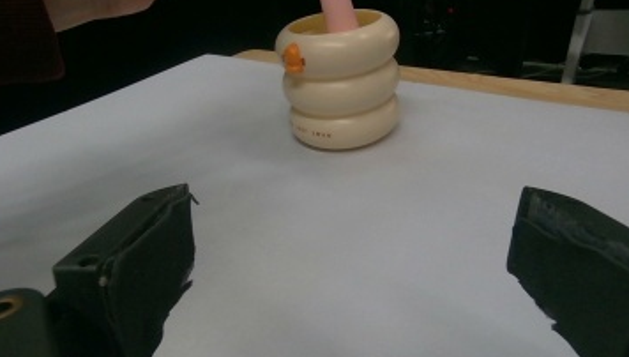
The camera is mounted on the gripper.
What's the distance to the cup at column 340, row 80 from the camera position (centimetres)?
About 30.0 centimetres.
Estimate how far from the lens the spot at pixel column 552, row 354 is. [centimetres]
16.8 centimetres or so.
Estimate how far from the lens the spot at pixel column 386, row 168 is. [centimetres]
That's 30.7 centimetres.
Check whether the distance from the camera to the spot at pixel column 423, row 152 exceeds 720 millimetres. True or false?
false
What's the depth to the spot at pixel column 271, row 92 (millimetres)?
Depth: 479 millimetres.
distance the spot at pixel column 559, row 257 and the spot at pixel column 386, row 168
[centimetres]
About 23.4 centimetres.
